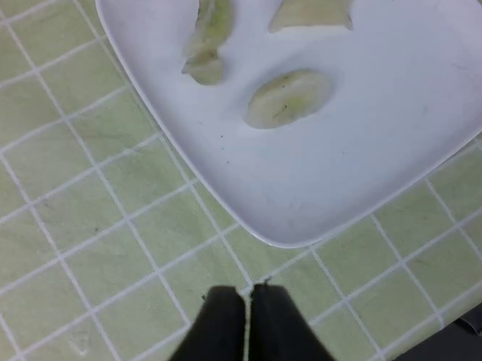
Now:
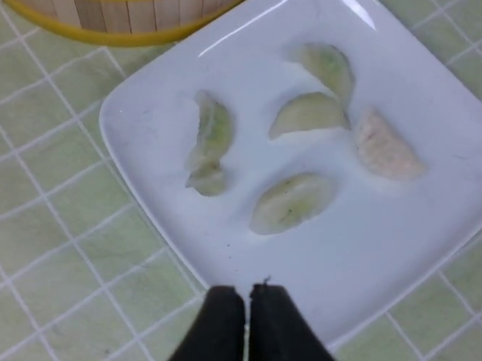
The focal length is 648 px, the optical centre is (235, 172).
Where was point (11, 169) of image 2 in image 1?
[2, 39]
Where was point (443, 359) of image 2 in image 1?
[421, 262]
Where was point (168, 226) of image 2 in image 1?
[162, 110]
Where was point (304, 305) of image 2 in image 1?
[291, 198]
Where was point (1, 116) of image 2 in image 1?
out of view
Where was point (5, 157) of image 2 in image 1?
out of view
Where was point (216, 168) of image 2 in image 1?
[214, 57]
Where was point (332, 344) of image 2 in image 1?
[315, 241]
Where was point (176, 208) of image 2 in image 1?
[171, 93]
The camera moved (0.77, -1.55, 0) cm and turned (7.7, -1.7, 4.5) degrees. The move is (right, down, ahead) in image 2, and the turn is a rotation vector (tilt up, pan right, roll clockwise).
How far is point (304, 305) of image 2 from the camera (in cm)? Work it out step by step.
Same point in image 1: (291, 198)
Lens distortion: small
Corrected for the turn = (291, 198) rotated by (-7.7, 1.7, -4.5) degrees = (317, 281)
Disparity in y = 281 - 305 = -24 px
Pixels from centre = 281 - 172 = 109 px
Depth = (focal length * move down - pixels from centre * move ahead) / disparity = (648 * (-1.55) - 109 * 0) / (-24) = (-1004.4 - 0) / (-24) = -1004.4 / (-24) = 41.9 cm
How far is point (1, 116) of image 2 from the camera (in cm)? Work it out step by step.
Same point in image 1: out of view, so can't triangulate
Depth by eye: about 46.1 cm
